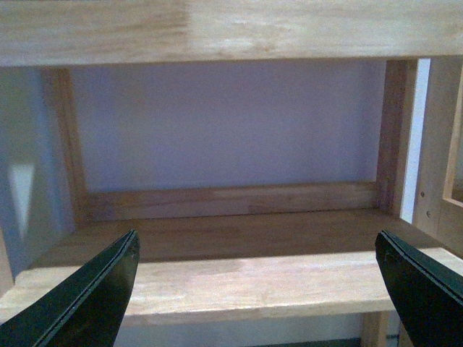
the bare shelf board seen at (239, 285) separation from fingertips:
29.8 cm
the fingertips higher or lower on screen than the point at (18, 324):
higher
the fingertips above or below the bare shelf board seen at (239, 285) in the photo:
above
